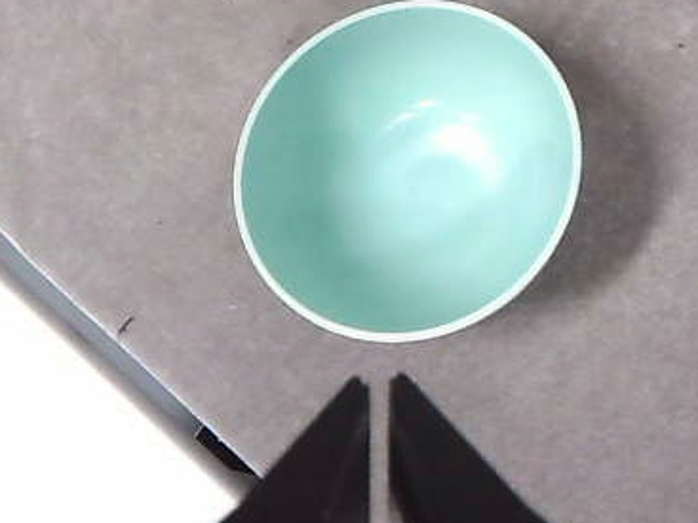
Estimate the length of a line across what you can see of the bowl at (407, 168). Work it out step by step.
Physical size ≈ 12.6 cm
Edges: (281, 298), (535, 43)
Size in the image = sqrt((535 - 281)^2 + (298 - 43)^2) = 360 px
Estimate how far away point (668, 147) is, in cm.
31.7
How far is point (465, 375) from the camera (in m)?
0.32
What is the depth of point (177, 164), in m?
0.38
